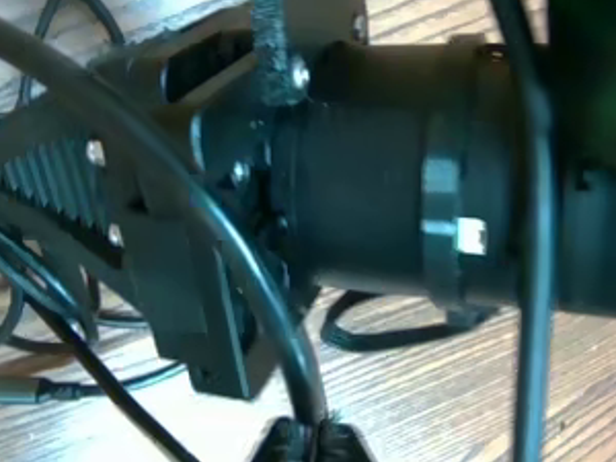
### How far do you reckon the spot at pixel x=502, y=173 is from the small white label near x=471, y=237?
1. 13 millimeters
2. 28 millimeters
1

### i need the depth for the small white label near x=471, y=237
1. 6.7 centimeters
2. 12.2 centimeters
2

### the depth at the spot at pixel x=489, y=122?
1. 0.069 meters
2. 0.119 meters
2

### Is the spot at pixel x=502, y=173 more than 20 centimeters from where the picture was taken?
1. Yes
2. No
2

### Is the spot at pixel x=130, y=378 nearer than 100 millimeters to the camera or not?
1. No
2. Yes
1

